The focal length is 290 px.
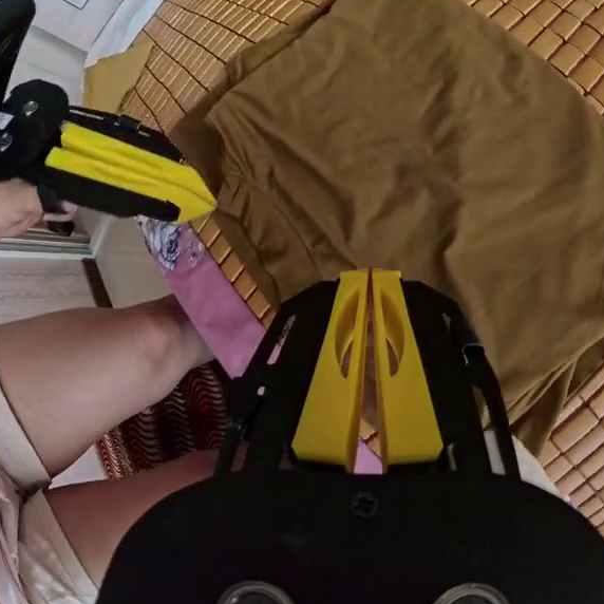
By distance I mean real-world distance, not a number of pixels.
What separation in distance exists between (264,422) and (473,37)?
1.030 feet

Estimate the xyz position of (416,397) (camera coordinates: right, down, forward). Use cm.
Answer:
(2.7, 2.4, 6.8)

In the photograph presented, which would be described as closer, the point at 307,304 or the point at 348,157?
the point at 307,304

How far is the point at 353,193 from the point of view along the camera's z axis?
0.711 ft

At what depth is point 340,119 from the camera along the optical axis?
219 mm

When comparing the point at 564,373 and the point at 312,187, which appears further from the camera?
the point at 312,187

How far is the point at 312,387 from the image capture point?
2.98 inches

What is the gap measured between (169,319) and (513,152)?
1.386ft

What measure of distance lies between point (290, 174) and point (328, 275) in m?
0.094

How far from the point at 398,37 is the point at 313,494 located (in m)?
0.321

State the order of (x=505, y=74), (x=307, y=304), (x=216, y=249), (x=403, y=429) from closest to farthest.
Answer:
(x=403, y=429), (x=307, y=304), (x=505, y=74), (x=216, y=249)

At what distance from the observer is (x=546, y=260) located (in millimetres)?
157

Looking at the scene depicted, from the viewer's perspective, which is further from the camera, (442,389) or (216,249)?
(216,249)

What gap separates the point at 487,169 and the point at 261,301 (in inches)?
8.64

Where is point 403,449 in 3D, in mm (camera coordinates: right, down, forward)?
(21, 33, 59)

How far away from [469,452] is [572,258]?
18.8 centimetres

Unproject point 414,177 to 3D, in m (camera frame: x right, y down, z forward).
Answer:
(0.081, -0.092, 0.195)

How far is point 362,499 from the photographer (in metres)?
0.049

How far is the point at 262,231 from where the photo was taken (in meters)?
0.261

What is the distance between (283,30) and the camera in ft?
0.806

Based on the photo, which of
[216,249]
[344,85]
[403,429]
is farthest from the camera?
[216,249]

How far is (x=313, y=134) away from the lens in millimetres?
230

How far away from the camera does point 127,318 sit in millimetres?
349
